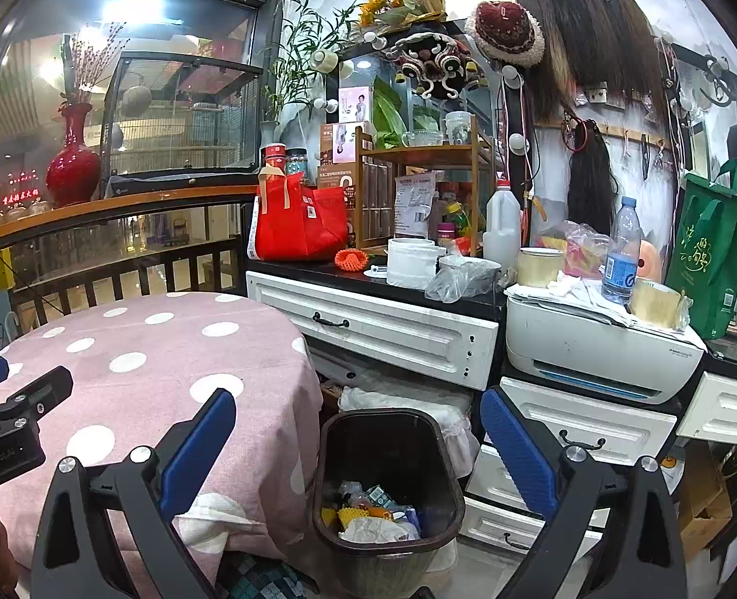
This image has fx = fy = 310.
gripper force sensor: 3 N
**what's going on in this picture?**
a cluttered room with a polka dot cloth over a table, an open trash bin, white drawers and a counter full of bags, bottles and other odds and ends, with dark gripper parts in the foreground.

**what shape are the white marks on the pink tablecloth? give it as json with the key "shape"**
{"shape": "round"}

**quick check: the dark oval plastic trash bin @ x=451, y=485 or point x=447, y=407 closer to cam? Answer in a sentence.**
I'd say the dark oval plastic trash bin @ x=451, y=485.

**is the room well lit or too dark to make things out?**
it's well lit, with bright lights showing near the top left.

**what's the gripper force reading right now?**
the gripper force sensor reads 3 N.

